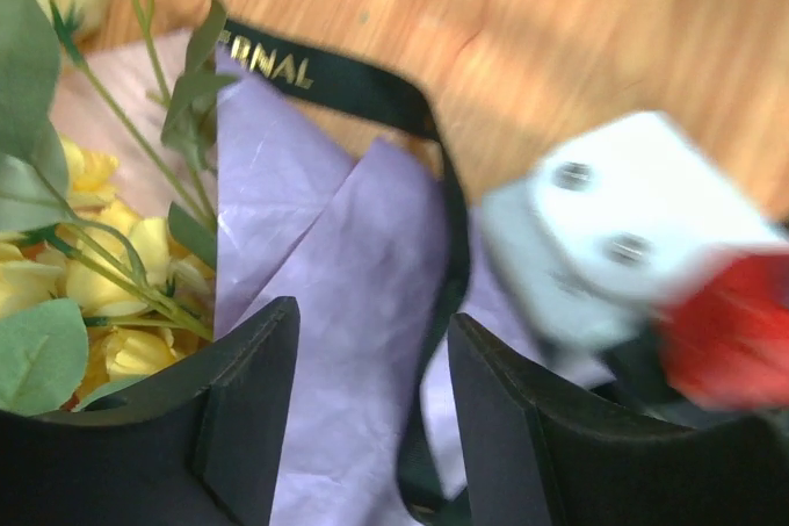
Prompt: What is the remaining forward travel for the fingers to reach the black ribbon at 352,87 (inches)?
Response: Around 4.5in forward.

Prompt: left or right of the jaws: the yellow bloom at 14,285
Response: For the yellow bloom at 14,285, it's left.

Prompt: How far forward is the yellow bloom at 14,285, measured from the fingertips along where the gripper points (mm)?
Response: Roughly 8mm.

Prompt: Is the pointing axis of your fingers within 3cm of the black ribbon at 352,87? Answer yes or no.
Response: yes

